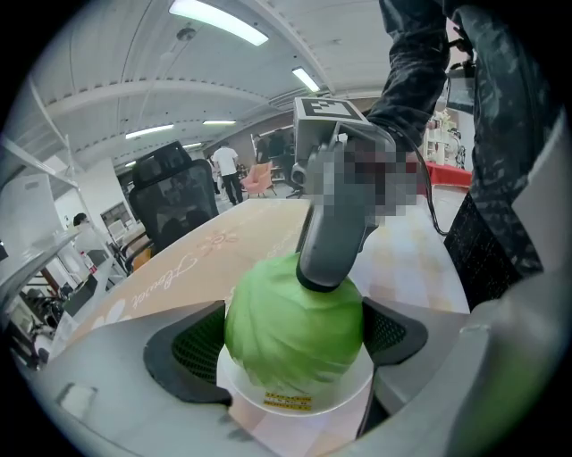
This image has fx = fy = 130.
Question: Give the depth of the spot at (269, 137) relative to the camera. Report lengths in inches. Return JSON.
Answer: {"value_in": 140.6}

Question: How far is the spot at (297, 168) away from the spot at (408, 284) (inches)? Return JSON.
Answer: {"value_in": 7.7}

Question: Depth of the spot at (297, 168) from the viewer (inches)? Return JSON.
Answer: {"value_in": 5.9}

